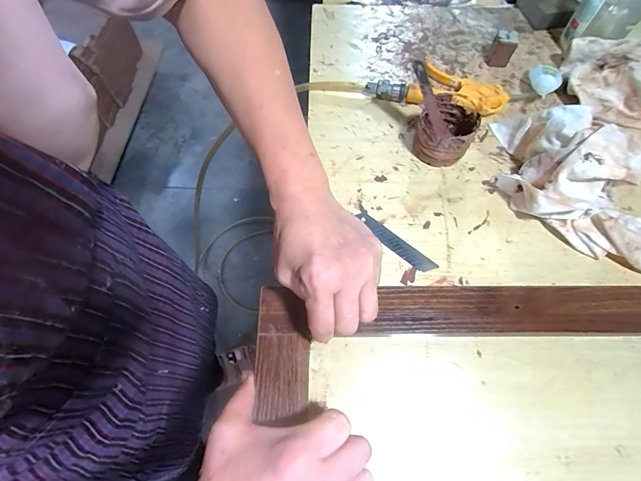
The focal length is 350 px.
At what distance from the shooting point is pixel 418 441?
0.935ft

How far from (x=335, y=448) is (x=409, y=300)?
0.141 meters

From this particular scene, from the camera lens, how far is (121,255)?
0.346m

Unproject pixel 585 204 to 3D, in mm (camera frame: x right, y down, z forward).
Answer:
(256, -35, 338)

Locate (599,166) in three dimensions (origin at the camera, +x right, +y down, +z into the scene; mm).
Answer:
(258, -68, 322)

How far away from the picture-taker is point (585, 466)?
0.277m

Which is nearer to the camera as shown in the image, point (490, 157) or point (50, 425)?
point (50, 425)

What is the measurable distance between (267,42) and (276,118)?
0.204ft

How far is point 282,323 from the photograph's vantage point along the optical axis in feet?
1.019

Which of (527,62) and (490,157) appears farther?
(527,62)

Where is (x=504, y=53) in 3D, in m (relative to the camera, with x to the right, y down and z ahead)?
(0.246, -0.250, 0.466)

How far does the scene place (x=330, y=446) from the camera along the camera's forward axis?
0.765 feet

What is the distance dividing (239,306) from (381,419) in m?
1.002

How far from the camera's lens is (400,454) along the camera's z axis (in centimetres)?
28.1

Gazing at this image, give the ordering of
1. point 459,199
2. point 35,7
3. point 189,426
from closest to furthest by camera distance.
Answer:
point 35,7
point 459,199
point 189,426

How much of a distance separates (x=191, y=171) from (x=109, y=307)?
4.395 feet

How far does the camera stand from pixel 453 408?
0.297 meters

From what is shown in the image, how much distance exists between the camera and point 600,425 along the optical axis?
29.0 cm

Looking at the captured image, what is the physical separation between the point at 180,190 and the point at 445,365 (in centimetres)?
143.0

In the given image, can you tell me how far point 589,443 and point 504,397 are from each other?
7.0 centimetres

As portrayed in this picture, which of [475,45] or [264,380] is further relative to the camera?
[475,45]

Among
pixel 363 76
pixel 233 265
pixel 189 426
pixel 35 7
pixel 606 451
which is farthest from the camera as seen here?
pixel 233 265

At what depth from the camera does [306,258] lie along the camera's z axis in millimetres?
252
